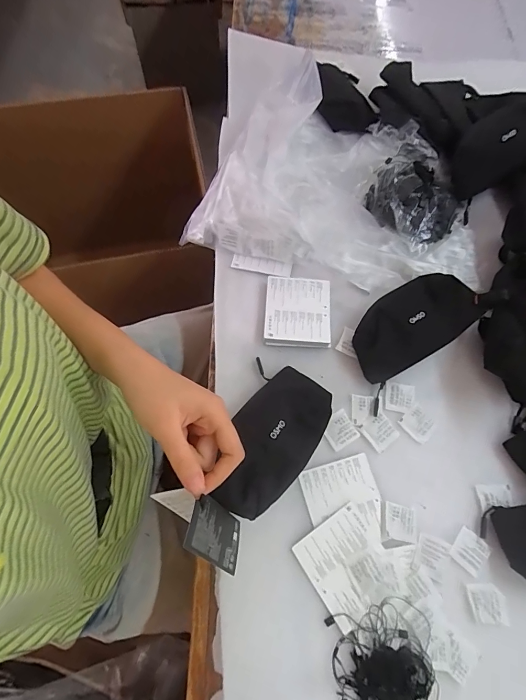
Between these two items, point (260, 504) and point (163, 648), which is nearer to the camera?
point (260, 504)

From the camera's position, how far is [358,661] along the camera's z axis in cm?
38.0

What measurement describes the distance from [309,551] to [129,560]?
224 mm

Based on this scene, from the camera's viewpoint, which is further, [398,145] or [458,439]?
[398,145]

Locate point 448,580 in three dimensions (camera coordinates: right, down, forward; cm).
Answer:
(20.9, 26.1, 41.8)

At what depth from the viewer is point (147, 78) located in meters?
1.725

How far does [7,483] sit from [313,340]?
0.364 metres

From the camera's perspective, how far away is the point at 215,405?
300 millimetres

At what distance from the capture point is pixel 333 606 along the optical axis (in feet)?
1.312

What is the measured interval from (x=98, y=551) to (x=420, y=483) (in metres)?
0.376

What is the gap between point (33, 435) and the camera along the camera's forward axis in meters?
0.245

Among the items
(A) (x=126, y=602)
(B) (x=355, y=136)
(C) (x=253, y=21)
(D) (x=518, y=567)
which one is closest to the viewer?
(D) (x=518, y=567)

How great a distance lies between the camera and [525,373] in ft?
1.409

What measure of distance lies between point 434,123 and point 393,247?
249 mm

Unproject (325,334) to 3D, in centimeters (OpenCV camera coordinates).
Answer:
(8.4, -2.2, 50.4)

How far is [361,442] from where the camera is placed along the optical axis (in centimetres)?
46.8

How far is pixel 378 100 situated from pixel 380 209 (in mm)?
237

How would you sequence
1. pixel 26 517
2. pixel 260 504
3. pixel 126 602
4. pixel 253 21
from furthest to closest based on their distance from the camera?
pixel 253 21
pixel 126 602
pixel 260 504
pixel 26 517

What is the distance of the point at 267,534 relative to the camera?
418 millimetres

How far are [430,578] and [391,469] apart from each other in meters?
0.120

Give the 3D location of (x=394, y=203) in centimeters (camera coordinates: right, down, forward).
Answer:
(19.6, -22.0, 55.5)

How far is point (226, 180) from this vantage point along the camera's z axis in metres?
0.565

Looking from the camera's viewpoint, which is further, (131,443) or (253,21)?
(253,21)
